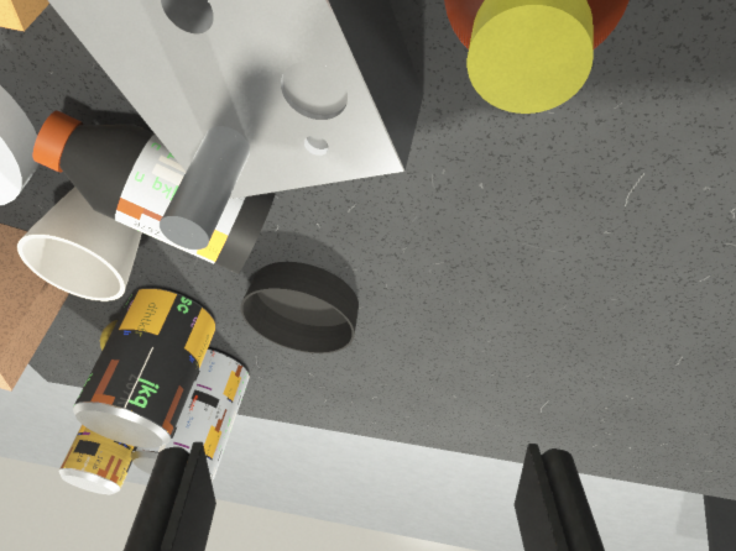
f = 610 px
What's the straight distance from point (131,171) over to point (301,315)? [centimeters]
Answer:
19.4
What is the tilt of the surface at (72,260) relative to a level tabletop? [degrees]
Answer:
81
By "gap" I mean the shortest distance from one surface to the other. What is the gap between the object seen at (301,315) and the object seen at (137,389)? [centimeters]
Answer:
5.4
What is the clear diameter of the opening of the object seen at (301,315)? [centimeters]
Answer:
8.2
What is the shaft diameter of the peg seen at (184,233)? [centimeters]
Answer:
2.0
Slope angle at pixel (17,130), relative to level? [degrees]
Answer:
90
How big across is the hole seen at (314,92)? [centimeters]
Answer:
2.7
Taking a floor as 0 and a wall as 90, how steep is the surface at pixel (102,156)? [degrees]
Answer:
64
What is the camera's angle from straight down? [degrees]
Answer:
55
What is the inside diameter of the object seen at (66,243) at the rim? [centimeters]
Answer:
6.0
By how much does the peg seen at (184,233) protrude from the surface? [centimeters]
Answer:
5.2
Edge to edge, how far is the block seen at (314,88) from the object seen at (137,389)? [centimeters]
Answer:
19.5
